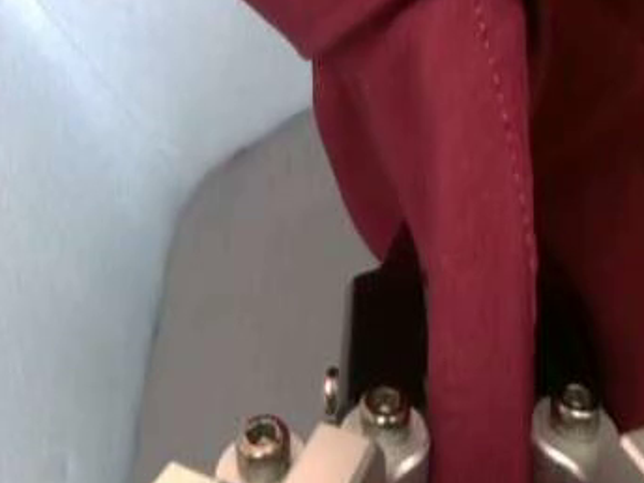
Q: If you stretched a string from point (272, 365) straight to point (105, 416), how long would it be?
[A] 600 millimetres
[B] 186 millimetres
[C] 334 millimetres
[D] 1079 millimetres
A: [B]
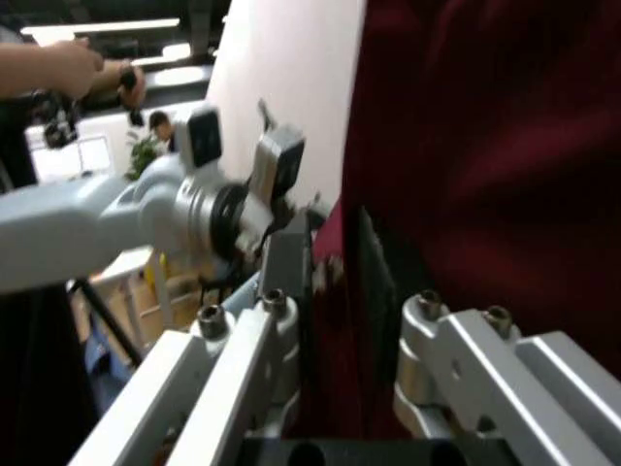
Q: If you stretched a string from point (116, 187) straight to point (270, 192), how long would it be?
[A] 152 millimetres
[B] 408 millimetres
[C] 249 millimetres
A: [C]
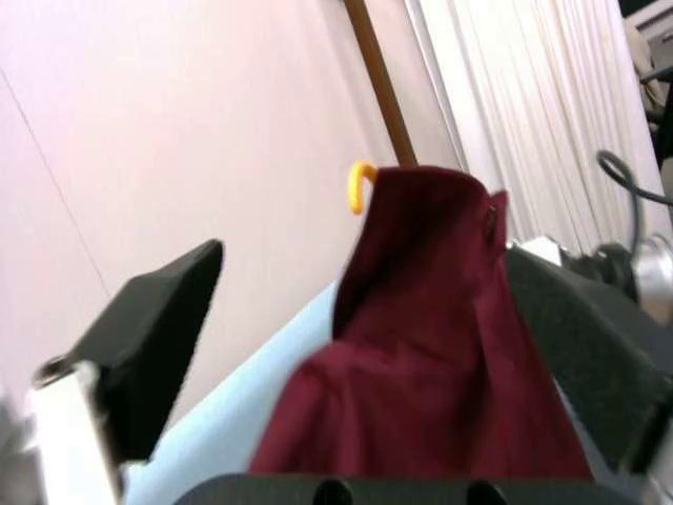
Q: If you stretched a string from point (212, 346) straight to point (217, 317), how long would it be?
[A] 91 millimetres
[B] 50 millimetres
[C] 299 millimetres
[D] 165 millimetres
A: [B]
